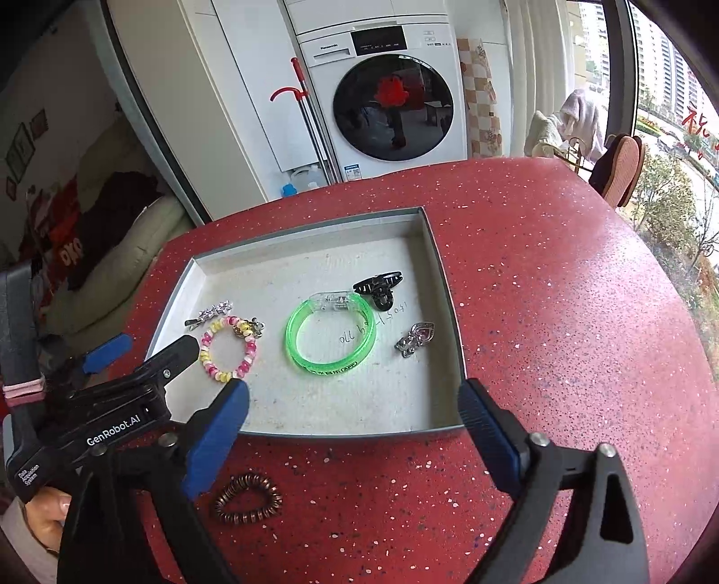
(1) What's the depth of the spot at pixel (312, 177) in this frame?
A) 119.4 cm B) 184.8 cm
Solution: A
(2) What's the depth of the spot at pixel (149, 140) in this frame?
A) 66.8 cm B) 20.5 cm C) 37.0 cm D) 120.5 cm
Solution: A
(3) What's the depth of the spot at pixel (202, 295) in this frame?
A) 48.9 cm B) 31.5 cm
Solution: B
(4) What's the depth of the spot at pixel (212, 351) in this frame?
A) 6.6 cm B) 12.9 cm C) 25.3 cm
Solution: C
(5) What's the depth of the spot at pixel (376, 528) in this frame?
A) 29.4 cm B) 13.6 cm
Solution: B
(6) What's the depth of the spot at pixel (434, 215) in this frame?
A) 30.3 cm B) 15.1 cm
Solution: A
